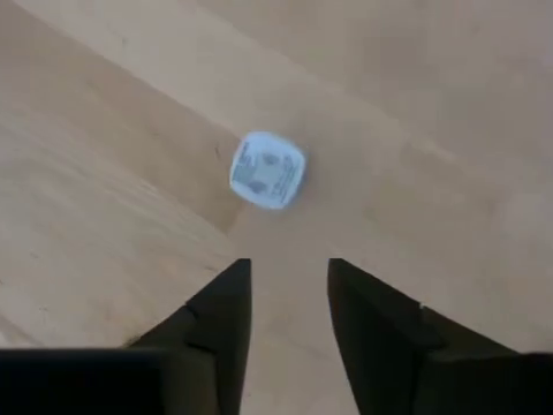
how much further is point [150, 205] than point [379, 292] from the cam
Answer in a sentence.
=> Seen from the camera, point [150, 205] lies further off than point [379, 292] by about 0.126 m.
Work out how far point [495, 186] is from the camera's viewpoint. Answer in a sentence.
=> Seen from the camera, point [495, 186] lies at a depth of 0.175 m.
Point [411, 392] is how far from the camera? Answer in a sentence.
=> Relative to the camera, point [411, 392] sits at a depth of 0.062 m.
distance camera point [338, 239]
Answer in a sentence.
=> Along the camera's viewing axis, point [338, 239] is 0.193 m out.
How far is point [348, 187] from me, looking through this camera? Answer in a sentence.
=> The depth at point [348, 187] is 0.188 m.
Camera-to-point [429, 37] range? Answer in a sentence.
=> The estimated depth of point [429, 37] from the camera is 0.171 m.
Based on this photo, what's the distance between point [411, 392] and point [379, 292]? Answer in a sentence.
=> Point [411, 392] and point [379, 292] sit about 0.024 m from each other.
